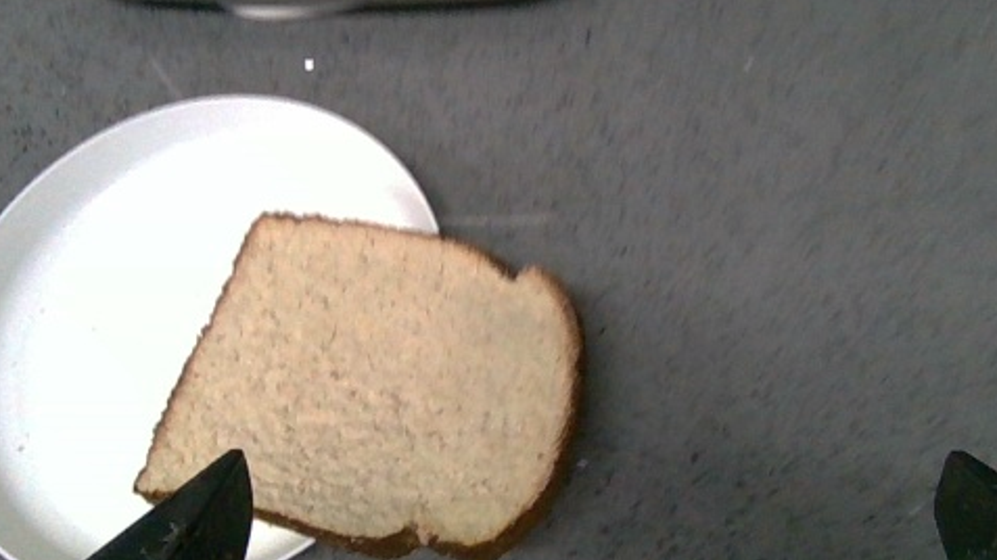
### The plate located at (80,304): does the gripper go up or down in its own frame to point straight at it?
Down.

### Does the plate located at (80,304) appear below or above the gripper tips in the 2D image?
Above.

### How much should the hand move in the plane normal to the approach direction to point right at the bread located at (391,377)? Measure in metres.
0.046 m left; 0.085 m down.

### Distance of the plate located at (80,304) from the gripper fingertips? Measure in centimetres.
27.6 cm.

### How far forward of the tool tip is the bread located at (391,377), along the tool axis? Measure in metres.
0.136 m.

